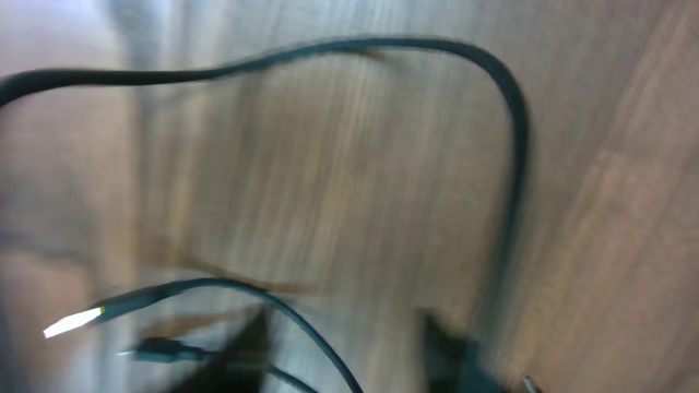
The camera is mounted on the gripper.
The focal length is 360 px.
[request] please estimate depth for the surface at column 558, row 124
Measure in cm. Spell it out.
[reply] seventeen centimetres
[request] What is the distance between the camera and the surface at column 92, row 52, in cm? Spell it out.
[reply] fourteen centimetres
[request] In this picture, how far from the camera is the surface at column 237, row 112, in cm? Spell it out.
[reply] fifteen centimetres
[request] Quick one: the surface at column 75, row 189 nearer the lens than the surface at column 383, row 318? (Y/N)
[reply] Y
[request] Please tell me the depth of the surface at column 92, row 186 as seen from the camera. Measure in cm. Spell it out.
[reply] sixteen centimetres
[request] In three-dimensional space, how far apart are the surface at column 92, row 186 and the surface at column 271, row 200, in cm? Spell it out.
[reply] eight centimetres
